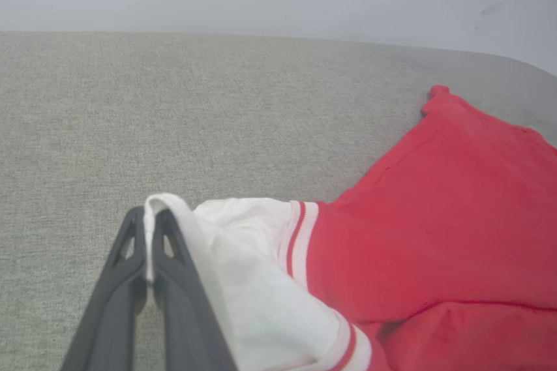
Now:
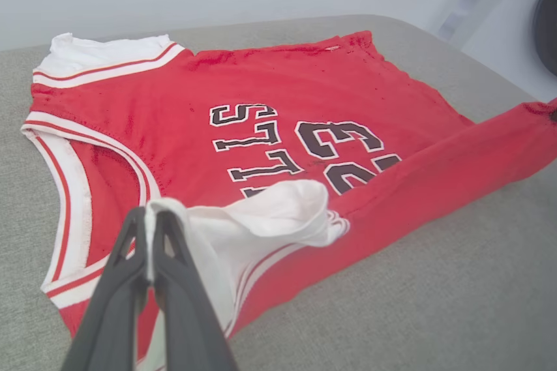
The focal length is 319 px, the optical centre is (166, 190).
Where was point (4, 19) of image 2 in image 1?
[117, 8]
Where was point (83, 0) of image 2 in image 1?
[193, 0]
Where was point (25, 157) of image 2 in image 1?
[125, 119]
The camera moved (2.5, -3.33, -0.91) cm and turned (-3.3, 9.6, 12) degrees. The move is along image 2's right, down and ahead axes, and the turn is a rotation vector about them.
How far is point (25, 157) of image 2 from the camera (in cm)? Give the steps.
In image 1: (125, 119)
Lens distortion: small
With the camera's turn undone = (125, 119) rotated by (3.3, -9.6, -12) degrees = (51, 113)
Shift in y = 113 − 157 = -44 px
Pixels from centre = 113 − 190 = -77 px
Depth = (focal length × move down − pixels from centre × move ahead) / shift = (319 × (-3.33) − (-77) × (-0.91)) / (-44) = (-1062.27 − 70.07) / (-44) = -1132.34 / (-44) = 25.7 cm
